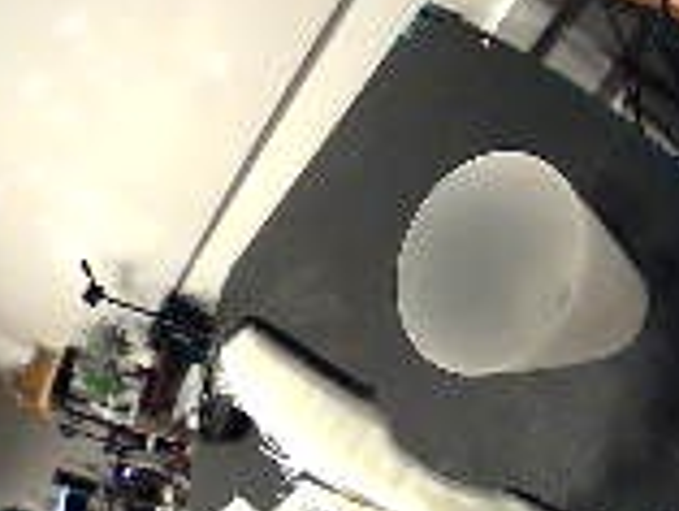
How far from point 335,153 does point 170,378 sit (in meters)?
1.543

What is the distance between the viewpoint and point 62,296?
1.435m

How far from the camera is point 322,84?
2.366ft

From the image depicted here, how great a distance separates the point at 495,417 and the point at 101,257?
1.447 metres

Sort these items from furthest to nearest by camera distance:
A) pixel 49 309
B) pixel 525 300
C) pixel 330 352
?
1. pixel 49 309
2. pixel 330 352
3. pixel 525 300

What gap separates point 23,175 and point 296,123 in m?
1.027

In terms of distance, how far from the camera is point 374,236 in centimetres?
51.4

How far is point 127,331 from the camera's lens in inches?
67.86

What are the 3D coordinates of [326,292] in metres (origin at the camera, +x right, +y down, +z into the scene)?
(-0.021, 0.064, 0.578)

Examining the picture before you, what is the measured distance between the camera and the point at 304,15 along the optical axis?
58.0 centimetres

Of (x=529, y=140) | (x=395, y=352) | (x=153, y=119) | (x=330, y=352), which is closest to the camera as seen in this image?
(x=529, y=140)

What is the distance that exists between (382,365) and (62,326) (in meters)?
2.237

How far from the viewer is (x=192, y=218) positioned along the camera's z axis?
104.3cm

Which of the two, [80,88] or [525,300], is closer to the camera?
[525,300]

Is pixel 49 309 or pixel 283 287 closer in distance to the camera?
pixel 283 287

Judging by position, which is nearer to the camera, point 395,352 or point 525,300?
point 525,300

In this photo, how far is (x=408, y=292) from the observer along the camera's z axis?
16.2cm

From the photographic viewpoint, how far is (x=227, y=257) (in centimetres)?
122.2

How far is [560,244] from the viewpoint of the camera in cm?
10.3

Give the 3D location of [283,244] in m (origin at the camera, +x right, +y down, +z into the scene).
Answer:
(-0.141, -0.024, 0.839)

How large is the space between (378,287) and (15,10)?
108.0 cm

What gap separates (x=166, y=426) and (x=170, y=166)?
1.431 metres

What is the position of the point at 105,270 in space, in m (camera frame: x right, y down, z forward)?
(-1.007, 0.129, 1.262)
